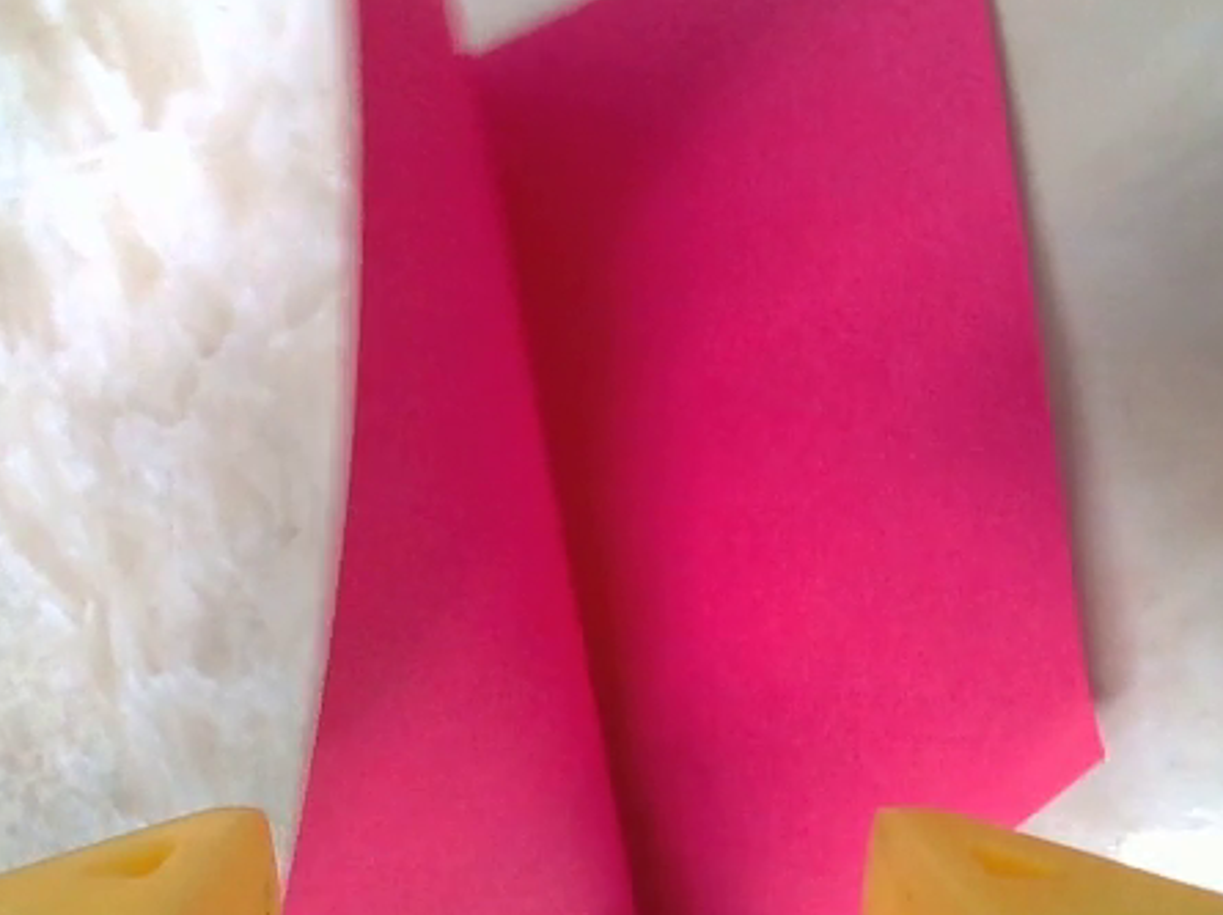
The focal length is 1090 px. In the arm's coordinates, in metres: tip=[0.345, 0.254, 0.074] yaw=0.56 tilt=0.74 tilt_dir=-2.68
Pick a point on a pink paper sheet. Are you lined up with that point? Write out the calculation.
Pink paper sheet: pixel (790, 465)
Spot straight below the gripper: (902, 591)
Error right in the image: about -0.017 m
Error up in the image: about 0.013 m
Image right, in the arm's axes = (cos(yaw), sin(yaw)) = (cos(0.56), sin(0.56)) = (0.847, 0.531)
Image up, in the arm's axes = (-sin(yaw), cos(yaw)) = (-0.531, 0.847)
Move = error right * image right + error up * image up = -0.017 * (0.847, 0.531) + 0.013 * (-0.531, 0.847) = (-0.021, 0.002) m
Goal = tip + move = (0.345, 0.254) + (-0.021, 0.002) = (0.324, 0.256) m
Distance to move = sqrt((-0.021)^2 + 0.002^2) = 0.021 m
Lined up (within 0.02 m)? 0.021 >= 0.02, so no
